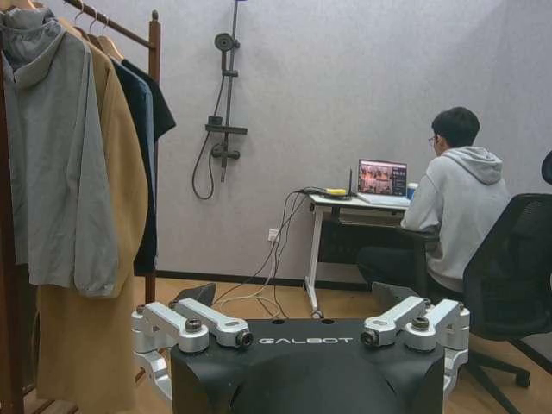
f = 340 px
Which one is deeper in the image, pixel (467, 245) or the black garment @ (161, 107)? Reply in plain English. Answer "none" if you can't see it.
When the black garment @ (161, 107) and pixel (467, 245) are compared by camera distance, the farther is pixel (467, 245).
